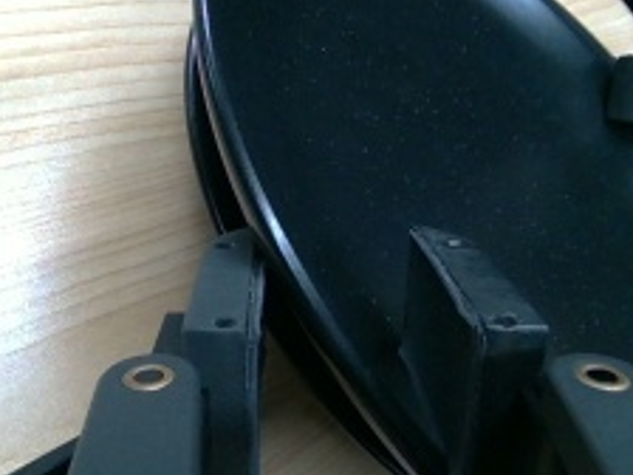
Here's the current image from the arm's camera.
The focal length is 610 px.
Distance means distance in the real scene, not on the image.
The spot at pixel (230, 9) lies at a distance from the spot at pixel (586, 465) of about 13 cm.
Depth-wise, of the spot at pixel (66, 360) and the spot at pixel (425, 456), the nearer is the spot at pixel (425, 456).
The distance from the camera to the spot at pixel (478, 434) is 8 cm.
